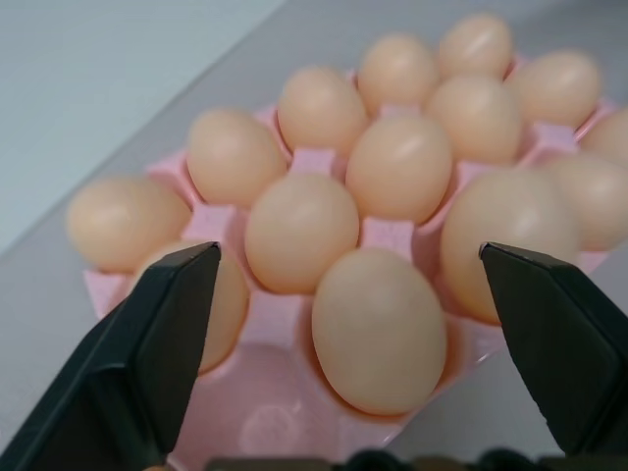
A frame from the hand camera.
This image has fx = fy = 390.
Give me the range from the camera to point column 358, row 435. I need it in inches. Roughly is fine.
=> 4
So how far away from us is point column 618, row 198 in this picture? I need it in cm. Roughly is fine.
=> 12
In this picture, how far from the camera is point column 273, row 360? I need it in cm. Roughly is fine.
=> 11
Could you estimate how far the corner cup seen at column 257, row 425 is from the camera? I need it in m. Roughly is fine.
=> 0.11
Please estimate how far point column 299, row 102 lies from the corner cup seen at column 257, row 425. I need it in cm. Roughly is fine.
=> 12
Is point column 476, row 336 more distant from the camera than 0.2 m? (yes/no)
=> No
